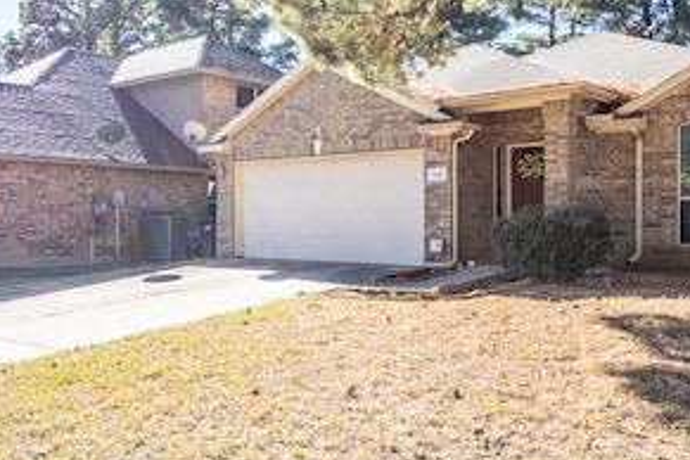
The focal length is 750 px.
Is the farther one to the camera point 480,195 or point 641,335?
point 480,195

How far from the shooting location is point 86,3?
41.8 metres

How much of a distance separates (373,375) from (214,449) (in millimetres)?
1727

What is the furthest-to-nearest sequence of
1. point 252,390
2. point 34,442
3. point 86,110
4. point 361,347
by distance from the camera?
point 86,110, point 361,347, point 252,390, point 34,442

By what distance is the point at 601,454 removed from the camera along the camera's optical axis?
4091 mm

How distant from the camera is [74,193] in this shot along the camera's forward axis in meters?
17.9

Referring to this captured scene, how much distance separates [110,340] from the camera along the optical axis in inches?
299

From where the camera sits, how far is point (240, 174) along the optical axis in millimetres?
16086

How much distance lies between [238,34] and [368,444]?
3460cm

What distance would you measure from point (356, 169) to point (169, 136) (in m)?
8.68

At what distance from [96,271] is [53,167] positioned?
12.8 ft

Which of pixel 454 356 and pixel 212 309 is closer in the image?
pixel 454 356

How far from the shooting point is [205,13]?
120ft

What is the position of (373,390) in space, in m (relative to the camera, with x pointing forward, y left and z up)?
(5.37, -0.19, -1.15)

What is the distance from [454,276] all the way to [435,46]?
3.52 meters

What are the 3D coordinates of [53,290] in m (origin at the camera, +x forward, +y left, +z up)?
(11.97, 4.83, -1.00)

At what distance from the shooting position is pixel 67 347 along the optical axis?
24.2ft

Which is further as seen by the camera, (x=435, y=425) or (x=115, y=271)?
(x=115, y=271)

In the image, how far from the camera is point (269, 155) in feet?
50.3

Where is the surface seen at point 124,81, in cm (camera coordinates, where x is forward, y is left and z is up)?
(2191, 654, 434)

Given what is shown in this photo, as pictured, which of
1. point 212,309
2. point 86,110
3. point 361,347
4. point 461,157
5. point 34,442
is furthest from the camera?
point 86,110

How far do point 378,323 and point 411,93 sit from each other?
6.82 metres

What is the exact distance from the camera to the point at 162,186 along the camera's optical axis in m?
19.9
